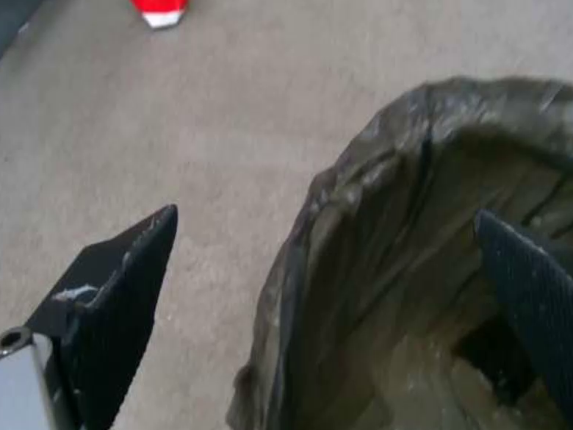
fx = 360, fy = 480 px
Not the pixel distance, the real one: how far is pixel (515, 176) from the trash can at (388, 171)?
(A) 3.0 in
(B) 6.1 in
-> A
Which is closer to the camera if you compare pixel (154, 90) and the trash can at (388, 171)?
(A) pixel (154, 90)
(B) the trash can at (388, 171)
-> B
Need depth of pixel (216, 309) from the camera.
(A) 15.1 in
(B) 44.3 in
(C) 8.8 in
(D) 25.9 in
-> A
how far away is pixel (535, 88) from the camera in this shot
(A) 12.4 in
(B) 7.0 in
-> B
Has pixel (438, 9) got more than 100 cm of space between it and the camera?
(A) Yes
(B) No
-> B
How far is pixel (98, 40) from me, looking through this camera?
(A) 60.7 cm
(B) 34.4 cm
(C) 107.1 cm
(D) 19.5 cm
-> A
